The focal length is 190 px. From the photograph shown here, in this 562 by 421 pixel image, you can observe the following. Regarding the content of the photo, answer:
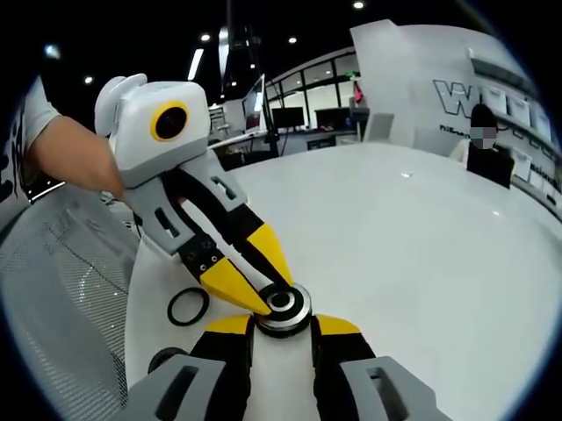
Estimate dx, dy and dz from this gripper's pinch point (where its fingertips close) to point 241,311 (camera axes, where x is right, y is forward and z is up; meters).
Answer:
(-0.039, 0.013, -0.011)

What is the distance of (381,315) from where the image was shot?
11.6cm

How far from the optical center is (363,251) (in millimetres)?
181

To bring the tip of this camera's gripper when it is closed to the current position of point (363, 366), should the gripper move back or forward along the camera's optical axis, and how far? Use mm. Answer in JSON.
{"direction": "back", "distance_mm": 76}

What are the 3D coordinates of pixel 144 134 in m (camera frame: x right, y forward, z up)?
(-0.072, 0.068, 0.046)

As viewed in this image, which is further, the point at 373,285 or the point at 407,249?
the point at 407,249

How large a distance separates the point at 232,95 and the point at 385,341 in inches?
202.42

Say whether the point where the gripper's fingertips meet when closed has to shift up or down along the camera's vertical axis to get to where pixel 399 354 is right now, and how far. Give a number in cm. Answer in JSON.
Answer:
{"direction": "down", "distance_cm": 2.8}

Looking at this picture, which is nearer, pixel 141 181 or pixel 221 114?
pixel 141 181

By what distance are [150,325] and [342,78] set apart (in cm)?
365.9

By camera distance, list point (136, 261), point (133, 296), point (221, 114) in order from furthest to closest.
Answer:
point (221, 114)
point (136, 261)
point (133, 296)

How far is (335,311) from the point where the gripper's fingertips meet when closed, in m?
0.037

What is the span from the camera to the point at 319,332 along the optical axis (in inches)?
3.25

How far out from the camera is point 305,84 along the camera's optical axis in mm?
3055

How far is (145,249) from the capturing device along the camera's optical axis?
0.237 m

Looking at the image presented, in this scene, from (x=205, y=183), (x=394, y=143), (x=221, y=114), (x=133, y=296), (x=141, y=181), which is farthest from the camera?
(x=221, y=114)

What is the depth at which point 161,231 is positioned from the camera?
98mm

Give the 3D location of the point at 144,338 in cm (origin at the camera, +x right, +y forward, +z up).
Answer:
(-12.6, 10.9, -10.5)

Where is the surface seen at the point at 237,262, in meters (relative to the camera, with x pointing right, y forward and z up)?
(-0.049, 0.192, -0.042)

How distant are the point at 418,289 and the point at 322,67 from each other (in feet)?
12.823

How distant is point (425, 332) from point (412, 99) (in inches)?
90.95

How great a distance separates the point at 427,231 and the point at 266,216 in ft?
0.754

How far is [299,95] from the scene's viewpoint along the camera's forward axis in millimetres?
3324

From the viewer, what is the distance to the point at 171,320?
0.419 feet

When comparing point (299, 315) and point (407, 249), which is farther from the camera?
point (407, 249)

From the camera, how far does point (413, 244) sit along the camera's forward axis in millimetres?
175

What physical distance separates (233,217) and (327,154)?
59.3 cm
